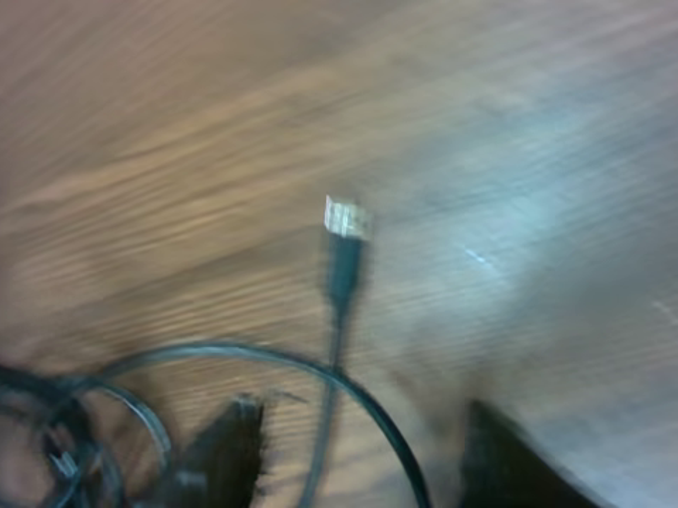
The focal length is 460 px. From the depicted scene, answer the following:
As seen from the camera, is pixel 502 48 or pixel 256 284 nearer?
pixel 502 48

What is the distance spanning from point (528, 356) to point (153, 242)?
185mm

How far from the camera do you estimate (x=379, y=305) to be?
189mm

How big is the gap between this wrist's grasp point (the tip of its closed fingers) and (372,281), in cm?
9.9

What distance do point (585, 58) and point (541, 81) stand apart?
17 mm

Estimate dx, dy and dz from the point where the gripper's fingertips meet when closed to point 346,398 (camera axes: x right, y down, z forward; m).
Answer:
(-0.003, 0.026, 0.097)

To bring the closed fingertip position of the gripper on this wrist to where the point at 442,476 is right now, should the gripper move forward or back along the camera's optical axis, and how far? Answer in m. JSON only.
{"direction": "forward", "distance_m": 0.079}

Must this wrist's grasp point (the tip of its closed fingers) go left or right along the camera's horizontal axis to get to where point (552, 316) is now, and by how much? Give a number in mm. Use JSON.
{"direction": "right", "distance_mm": 72}

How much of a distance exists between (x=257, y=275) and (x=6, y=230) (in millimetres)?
178

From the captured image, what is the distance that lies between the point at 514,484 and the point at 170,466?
205 mm

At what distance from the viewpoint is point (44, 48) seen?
0.927ft

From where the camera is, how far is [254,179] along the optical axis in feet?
0.713

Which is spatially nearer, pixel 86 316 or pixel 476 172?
pixel 476 172

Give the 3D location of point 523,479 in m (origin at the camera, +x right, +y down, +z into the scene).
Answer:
(0.026, 0.031, 0.062)

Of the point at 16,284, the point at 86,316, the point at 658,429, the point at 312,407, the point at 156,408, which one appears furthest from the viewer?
the point at 16,284

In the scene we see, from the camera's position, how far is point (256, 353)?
21.1 centimetres

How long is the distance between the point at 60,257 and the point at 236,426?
0.233 m

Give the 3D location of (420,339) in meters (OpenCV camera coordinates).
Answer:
(0.033, 0.034, 0.181)

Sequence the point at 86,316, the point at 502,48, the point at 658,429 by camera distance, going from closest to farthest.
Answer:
the point at 658,429 → the point at 502,48 → the point at 86,316

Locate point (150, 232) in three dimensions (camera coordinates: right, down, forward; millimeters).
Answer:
(-96, -11, 240)

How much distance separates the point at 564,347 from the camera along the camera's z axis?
0.160 metres

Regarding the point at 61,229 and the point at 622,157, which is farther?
the point at 61,229

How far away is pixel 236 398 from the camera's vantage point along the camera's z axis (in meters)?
0.213

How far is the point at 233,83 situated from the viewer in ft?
0.740

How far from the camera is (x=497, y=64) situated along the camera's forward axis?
0.577 feet

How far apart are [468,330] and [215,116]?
0.157 metres

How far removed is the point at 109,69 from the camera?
0.260 meters
